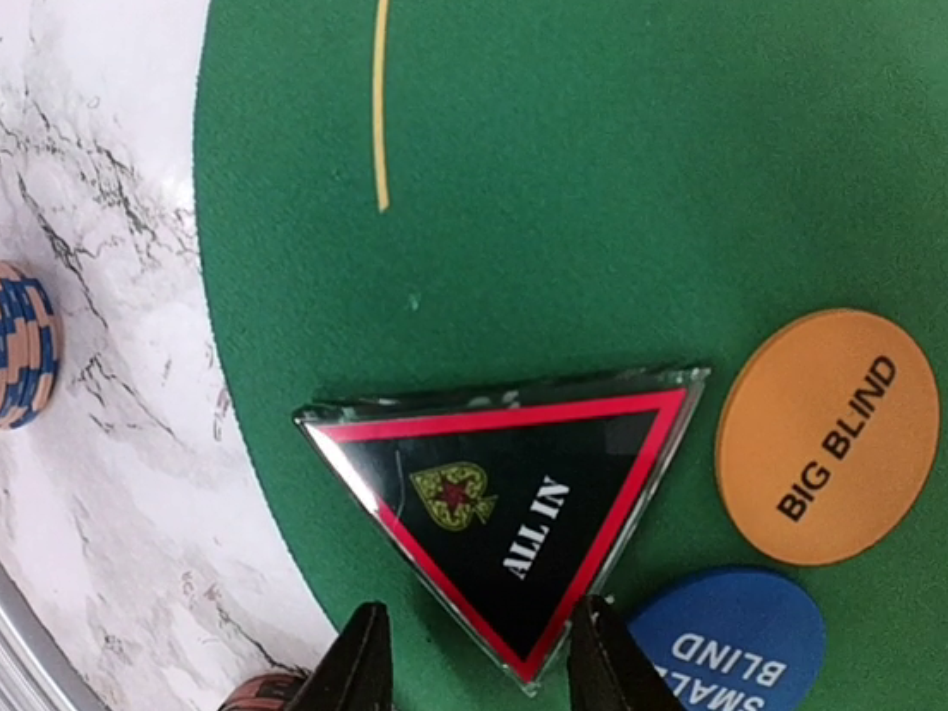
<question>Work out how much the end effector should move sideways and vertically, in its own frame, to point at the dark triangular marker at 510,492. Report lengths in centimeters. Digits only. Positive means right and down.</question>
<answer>(0.5, -2.3)</answer>
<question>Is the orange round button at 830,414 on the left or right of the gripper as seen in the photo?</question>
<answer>right</answer>
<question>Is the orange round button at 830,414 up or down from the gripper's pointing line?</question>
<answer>up</answer>
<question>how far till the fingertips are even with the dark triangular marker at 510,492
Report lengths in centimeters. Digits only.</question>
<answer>1.0</answer>
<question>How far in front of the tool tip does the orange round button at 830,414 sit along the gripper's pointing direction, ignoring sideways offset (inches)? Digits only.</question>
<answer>0.6</answer>
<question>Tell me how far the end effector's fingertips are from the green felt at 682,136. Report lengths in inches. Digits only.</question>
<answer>3.6</answer>
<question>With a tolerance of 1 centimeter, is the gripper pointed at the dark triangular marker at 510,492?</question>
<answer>nope</answer>
